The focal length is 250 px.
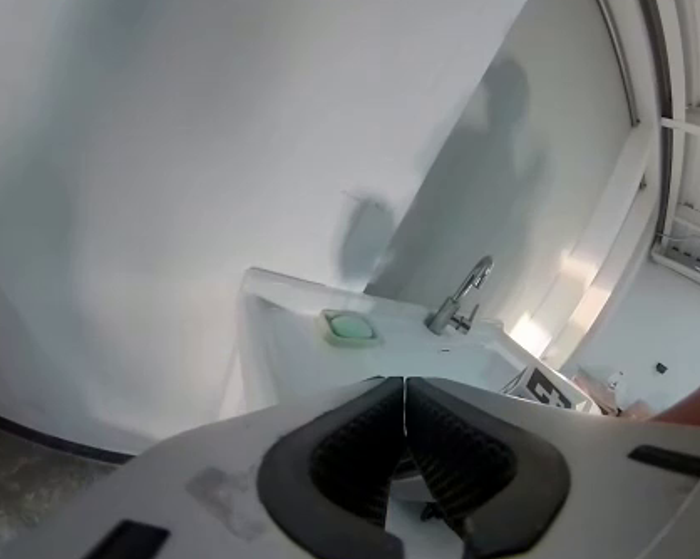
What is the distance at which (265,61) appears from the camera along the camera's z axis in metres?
0.296

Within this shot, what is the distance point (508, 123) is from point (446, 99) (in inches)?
16.48

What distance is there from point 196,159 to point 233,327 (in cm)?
31.8

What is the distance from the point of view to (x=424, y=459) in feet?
0.292

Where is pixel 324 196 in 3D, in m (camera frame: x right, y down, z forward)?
(-0.049, -0.148, 0.441)

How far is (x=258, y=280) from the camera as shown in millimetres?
448

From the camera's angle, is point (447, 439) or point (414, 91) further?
point (414, 91)

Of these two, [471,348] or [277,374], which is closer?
[277,374]

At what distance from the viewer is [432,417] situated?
0.084 m

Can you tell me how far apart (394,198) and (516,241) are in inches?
31.74

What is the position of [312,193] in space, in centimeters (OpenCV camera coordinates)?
(-6.9, -15.0, 43.2)

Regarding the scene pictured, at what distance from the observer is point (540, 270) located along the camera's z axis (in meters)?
1.213

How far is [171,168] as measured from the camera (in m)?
0.333

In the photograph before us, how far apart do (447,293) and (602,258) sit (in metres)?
1.403

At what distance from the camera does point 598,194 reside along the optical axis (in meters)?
1.146

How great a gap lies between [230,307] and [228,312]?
0.040 ft

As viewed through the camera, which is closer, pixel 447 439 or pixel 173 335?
pixel 447 439

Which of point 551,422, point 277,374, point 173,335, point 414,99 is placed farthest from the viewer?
point 173,335

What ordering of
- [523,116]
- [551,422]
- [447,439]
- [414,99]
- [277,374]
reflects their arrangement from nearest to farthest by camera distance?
[551,422] → [447,439] → [277,374] → [414,99] → [523,116]

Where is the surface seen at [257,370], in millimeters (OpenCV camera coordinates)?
(-126, 123, 333)

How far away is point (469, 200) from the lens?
735 millimetres

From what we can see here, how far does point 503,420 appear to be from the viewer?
0.208 ft

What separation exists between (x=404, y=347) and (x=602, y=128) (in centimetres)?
164.3
